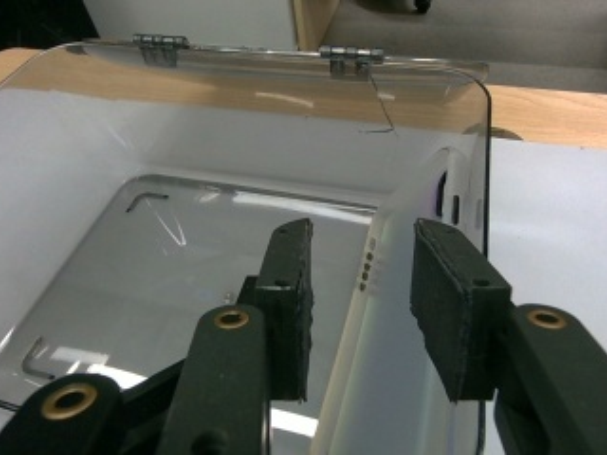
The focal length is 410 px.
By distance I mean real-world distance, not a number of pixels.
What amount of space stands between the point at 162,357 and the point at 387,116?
0.170 metres

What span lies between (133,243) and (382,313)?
0.160 meters

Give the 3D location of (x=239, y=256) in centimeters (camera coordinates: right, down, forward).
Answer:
(-3.8, 1.8, 24.9)

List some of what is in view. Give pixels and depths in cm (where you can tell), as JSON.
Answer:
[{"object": "clear box", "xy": [164, 105]}, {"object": "white tablet", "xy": [382, 313], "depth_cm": 21.5}]

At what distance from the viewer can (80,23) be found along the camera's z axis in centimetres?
132.3

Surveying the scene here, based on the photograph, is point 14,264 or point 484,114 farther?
point 14,264

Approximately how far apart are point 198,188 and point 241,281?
0.085 metres

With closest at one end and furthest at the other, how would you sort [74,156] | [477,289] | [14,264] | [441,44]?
[477,289]
[14,264]
[74,156]
[441,44]

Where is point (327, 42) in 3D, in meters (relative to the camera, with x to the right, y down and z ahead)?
(0.092, -0.701, 1.555)

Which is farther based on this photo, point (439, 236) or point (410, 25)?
point (410, 25)

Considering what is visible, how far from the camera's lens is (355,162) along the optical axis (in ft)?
0.833

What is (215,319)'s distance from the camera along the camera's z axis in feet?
0.223

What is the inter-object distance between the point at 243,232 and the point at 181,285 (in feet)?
0.160

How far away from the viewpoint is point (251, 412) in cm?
5.0

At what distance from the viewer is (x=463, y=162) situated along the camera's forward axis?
7.13 inches

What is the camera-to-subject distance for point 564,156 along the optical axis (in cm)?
27.1

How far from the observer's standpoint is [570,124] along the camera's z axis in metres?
0.315

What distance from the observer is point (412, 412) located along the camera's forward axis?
18.3cm
